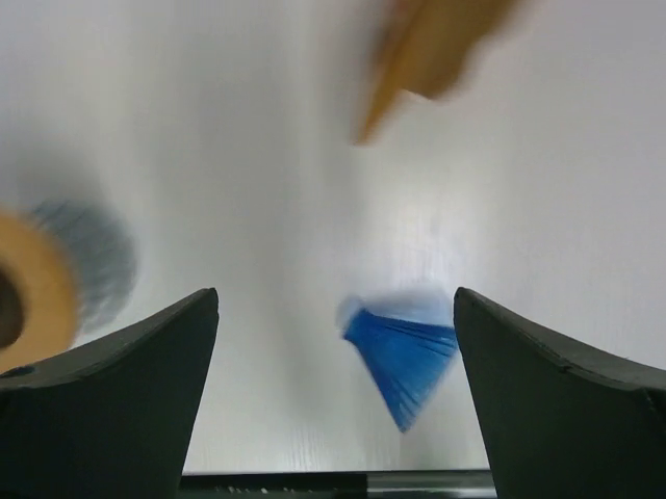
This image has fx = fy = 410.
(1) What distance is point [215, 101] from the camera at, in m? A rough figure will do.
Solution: About 0.31 m from the camera.
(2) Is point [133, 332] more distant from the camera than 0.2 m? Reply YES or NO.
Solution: NO
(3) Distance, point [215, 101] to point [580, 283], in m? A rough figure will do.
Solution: Estimated: 0.33 m.
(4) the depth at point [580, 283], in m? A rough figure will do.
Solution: It's about 0.34 m away.
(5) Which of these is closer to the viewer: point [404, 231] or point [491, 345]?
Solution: Point [491, 345], by the look of it.
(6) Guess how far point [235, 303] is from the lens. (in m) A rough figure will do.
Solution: The camera is 0.35 m from point [235, 303].
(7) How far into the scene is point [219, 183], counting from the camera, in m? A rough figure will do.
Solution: It's about 0.33 m away.
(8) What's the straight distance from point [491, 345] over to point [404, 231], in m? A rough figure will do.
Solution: That's roughly 0.22 m.
